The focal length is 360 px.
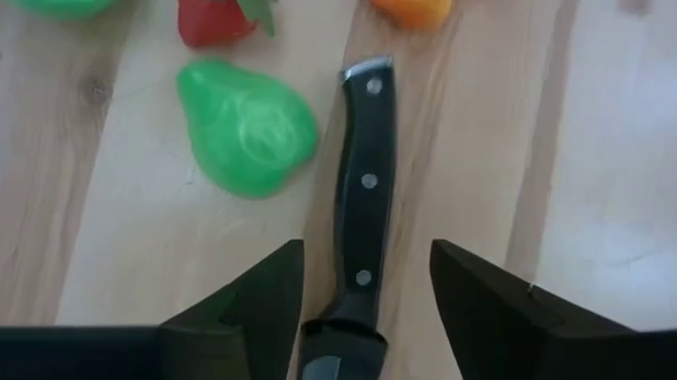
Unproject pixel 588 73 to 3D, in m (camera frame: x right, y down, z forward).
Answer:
(0.117, -0.054, 0.164)

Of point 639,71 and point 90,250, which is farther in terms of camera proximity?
point 639,71

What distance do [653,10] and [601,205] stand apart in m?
0.096

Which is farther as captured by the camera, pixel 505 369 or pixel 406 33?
pixel 406 33

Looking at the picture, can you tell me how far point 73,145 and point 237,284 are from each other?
11.5 centimetres

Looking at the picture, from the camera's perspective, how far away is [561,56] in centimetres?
16.2

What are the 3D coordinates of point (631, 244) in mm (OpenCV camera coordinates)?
(139, 26, 165)

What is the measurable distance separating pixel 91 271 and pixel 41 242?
2.2cm

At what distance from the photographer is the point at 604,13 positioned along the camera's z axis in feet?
0.540

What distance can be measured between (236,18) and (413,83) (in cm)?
7.7

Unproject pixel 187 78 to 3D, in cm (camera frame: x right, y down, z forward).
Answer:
(-5.6, -4.2, 13.3)

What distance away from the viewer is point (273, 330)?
7.1 centimetres

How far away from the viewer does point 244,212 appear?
0.484 ft

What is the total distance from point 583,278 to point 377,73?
0.438 feet

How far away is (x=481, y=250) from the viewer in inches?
6.21

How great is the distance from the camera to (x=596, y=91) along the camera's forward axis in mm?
164

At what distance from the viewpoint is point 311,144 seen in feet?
0.466

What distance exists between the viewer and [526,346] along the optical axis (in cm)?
6.0

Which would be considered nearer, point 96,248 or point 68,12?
point 68,12

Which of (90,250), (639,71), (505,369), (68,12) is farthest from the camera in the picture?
(639,71)

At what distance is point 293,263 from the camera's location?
0.286 feet

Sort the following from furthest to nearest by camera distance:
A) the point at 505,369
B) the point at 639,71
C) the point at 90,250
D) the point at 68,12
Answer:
the point at 639,71 > the point at 90,250 > the point at 68,12 > the point at 505,369

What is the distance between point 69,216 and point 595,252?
229 millimetres
